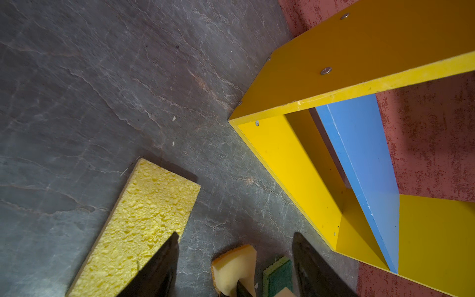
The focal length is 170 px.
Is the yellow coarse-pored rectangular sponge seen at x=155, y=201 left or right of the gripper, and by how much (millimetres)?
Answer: left 82 mm
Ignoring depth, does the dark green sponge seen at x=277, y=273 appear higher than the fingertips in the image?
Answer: no
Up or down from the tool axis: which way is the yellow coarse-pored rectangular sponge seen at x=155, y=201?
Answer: down
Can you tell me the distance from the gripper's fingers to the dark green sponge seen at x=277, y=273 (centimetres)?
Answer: 27.3 cm
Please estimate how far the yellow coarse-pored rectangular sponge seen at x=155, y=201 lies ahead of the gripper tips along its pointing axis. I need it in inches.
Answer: 2.8 in
